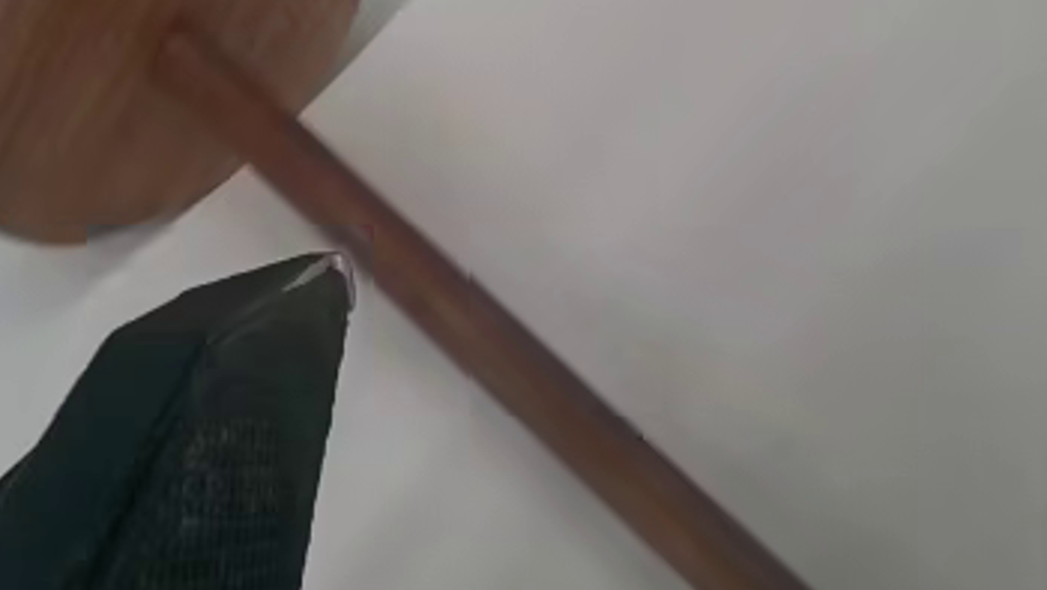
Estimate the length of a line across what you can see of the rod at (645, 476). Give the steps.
Physical size ≈ 1.1 cm
Edges: (614, 512), (664, 456)
Size in the image = sqrt((664 - 614)^2 + (512 - 456)^2) = 75 px
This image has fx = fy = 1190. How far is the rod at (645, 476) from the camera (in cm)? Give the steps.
Distance = focal length * physical size / size in the image = 1190 * 1.1 / 75 = 17.5 cm
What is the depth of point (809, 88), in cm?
24.1
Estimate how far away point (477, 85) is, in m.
0.253
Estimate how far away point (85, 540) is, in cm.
6.1
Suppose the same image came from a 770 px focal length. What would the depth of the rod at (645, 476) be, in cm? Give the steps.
Distance = focal length * physical size / size in the image = 770 * 1.1 / 75 = 11.3 cm
